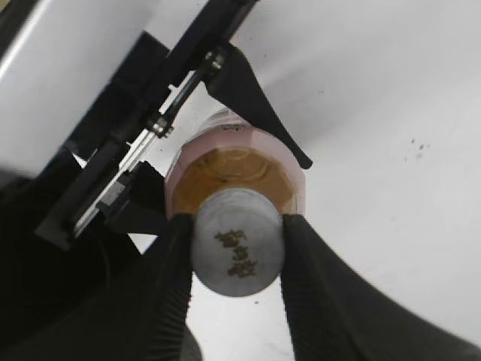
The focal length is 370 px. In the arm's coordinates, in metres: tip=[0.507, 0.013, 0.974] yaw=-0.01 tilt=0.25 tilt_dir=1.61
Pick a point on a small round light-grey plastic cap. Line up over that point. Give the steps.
Small round light-grey plastic cap: at (237, 253)
Spot straight below the gripper: (238, 243)
Gap right in the picture ≈ -0.001 m
Gap up in the picture ≈ 0.002 m
Picture right, in the arm's axes = (cos(yaw), sin(yaw)) = (cos(-0.01), sin(-0.01)) = (1.000, -0.010)
Picture up, in the arm's axes = (-sin(yaw), cos(yaw)) = (0.010, 1.000)
Move = gap right × picture right + gap up × picture up = -0.001 × (1.000, -0.010) + 0.002 × (0.010, 1.000) = (-0.001, 0.002) m
Goal = tip + move = (0.507, 0.013) + (-0.001, 0.002) = (0.506, 0.015) m
Distance to move = √((-0.001)² + 0.002²) = 0.002 m
Lined up before moving (within 0.02 m)? 0.002 < 0.02, so yes
